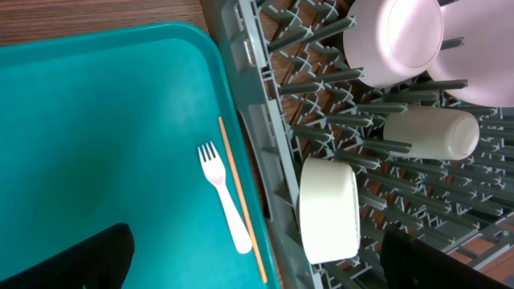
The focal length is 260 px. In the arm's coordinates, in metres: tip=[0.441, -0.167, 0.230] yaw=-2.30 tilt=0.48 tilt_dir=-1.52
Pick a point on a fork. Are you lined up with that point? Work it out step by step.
Fork: pixel (213, 167)
Going straight down, the gripper lands at: (188, 150)
Offset right in the image ≈ 0.028 m
Offset up in the image ≈ -0.021 m
Image right, in the arm's axes = (cos(yaw), sin(yaw)) = (cos(-2.30), sin(-2.30)) = (-0.666, -0.746)
Image up, in the arm's axes = (-sin(yaw), cos(yaw)) = (0.746, -0.666)
Move = offset right × image right + offset up × image up = 0.028 × (-0.666, -0.746) + (-0.021) × (0.746, -0.666) = (-0.034, -0.007) m
New position = tip + move = (0.441, -0.167) + (-0.034, -0.007) = (0.407, -0.174) m
Distance to move = √((-0.034)² + (-0.007)²) = 0.035 m
Lined up (within 0.02 m)? 0.035 ≥ 0.02, so no
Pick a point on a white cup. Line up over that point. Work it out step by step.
White cup: pixel (439, 131)
Going straight down, the gripper lands at: (188, 150)
Offset right in the image ≈ 0.268 m
Offset up in the image ≈ 0.027 m
Image right, in the arm's axes = (cos(yaw), sin(yaw)) = (cos(-2.30), sin(-2.30)) = (-0.666, -0.746)
Image up, in the arm's axes = (-sin(yaw), cos(yaw)) = (0.746, -0.666)
Move = offset right × image right + offset up × image up = 0.268 × (-0.666, -0.746) + 0.027 × (0.746, -0.666) = (-0.158, -0.218) m
New position = tip + move = (0.441, -0.167) + (-0.158, -0.218) = (0.283, -0.385) m
Distance to move = √((-0.158)² + (-0.218)²) = 0.269 m
Lined up before moving (within 0.02 m)? 0.269 ≥ 0.02, so no
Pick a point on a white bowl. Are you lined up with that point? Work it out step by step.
White bowl: pixel (391, 44)
Going straight down, the gripper lands at: (188, 150)
Offset right in the image ≈ 0.197 m
Offset up in the image ≈ 0.119 m
Image right, in the arm's axes = (cos(yaw), sin(yaw)) = (cos(-2.30), sin(-2.30)) = (-0.666, -0.746)
Image up, in the arm's axes = (-sin(yaw), cos(yaw)) = (0.746, -0.666)
Move = offset right × image right + offset up × image up = 0.197 × (-0.666, -0.746) + 0.119 × (0.746, -0.666) = (-0.042, -0.226) m
New position = tip + move = (0.441, -0.167) + (-0.042, -0.226) = (0.399, -0.393) m
Distance to move = √((-0.042)² + (-0.226)²) = 0.230 m
Lined up (within 0.02 m)? 0.230 ≥ 0.02, so no
